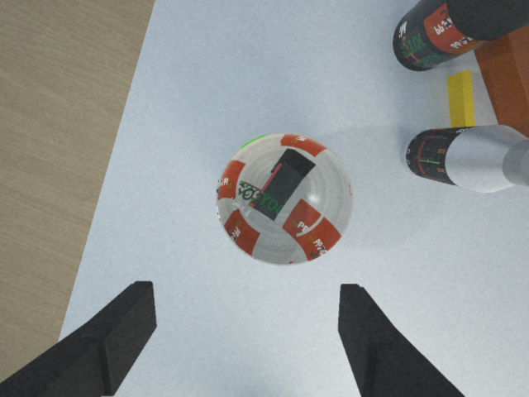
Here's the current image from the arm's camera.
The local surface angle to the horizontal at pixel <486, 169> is 66°.
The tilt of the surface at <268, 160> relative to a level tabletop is 37°.
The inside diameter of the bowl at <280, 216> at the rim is 125 millimetres.
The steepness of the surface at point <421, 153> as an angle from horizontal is 90°.
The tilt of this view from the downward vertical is 13°.
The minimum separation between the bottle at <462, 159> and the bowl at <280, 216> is 70 millimetres.
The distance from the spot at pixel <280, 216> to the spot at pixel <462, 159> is 179 millimetres.
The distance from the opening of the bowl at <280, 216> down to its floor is 59 millimetres.
